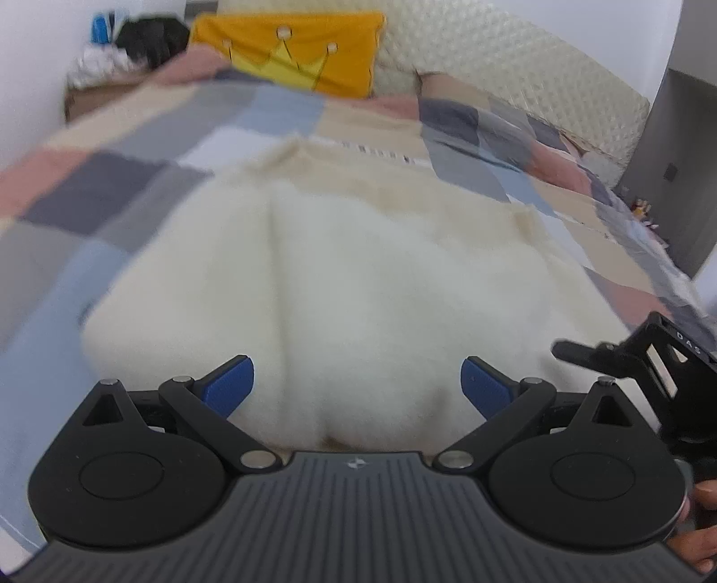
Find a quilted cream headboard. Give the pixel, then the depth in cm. [516, 72], 94 centimetres
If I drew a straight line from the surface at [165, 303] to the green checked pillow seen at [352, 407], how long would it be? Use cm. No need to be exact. Not in view
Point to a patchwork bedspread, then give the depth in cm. [112, 202], 31 centimetres
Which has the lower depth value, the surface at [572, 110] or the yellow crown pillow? The yellow crown pillow
